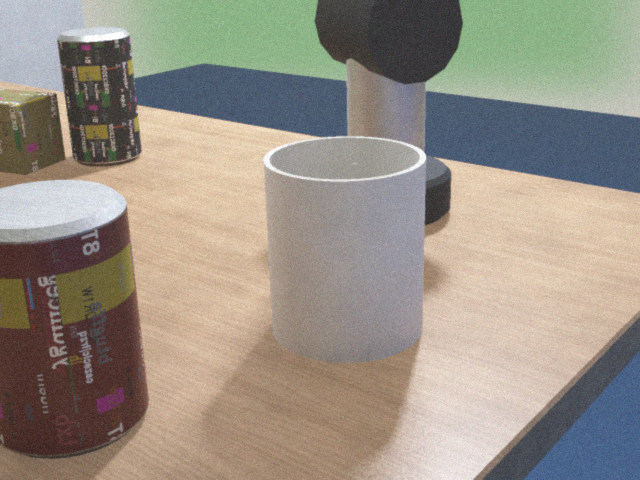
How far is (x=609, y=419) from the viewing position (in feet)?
6.81

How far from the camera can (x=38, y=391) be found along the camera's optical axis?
1.215ft

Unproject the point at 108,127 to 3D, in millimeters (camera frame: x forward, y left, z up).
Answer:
(807, 197, 105)

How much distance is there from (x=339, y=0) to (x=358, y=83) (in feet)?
0.20

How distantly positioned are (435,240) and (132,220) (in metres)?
0.24

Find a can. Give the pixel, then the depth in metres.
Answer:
(67, 320), 0.362 metres

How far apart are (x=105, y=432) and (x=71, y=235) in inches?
3.76

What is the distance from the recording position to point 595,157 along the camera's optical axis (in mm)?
4140

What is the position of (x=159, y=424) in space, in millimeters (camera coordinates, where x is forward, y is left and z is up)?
(411, 76, -88)

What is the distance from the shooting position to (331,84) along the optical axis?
19.534 ft

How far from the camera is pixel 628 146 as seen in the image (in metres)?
4.30

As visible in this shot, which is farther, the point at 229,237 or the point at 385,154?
the point at 229,237

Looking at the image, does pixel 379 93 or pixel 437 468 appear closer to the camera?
pixel 437 468

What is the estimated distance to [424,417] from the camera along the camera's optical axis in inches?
16.18

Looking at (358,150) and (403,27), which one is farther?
(403,27)

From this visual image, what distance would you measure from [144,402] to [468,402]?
15.6 centimetres

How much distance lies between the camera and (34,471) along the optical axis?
0.38 meters

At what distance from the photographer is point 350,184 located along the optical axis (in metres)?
0.42
